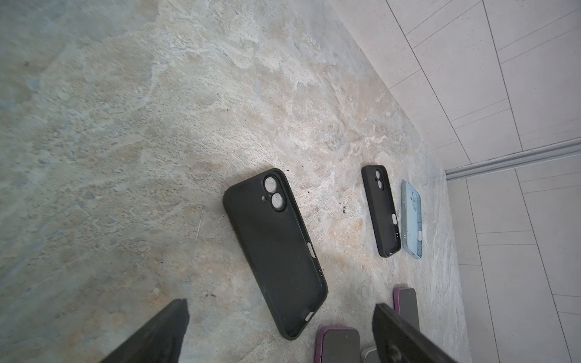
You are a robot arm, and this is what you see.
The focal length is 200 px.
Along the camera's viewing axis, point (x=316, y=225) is 257 mm out.
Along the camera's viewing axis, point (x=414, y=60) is 491 mm out.
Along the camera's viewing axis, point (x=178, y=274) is 151 mm out.
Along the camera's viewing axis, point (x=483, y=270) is 631 mm out.
